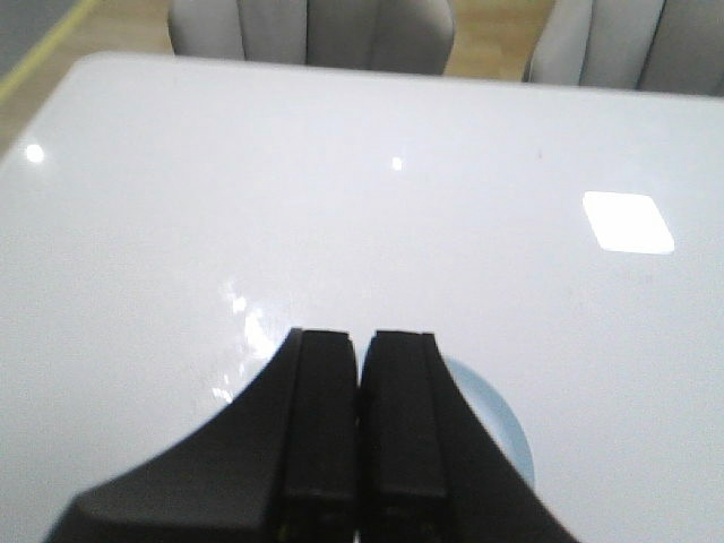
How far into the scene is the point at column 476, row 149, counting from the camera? 726 millimetres
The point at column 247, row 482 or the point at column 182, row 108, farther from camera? The point at column 182, row 108
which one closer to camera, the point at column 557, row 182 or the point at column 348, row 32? The point at column 557, row 182
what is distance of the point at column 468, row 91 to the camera 842 millimetres
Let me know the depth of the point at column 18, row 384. 436 millimetres
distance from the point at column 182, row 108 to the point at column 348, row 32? 428 millimetres
